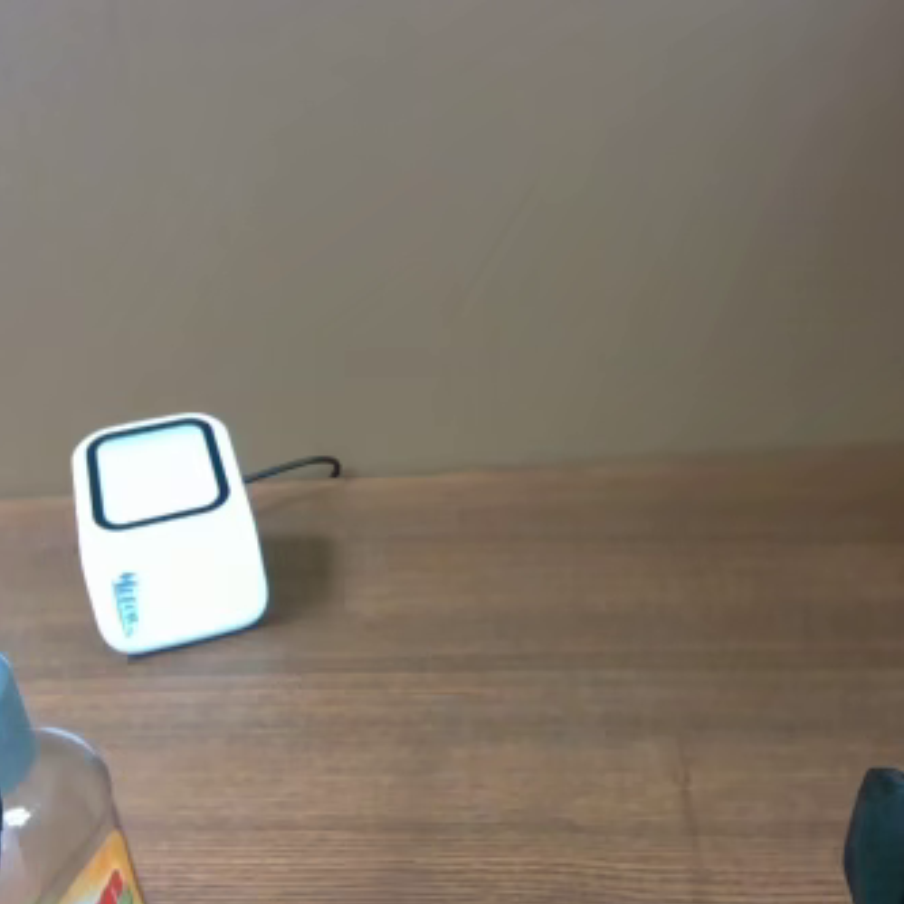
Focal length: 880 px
Is the white scanner located at (175, 579) less than 190mm away from the gripper tips or not?
No.

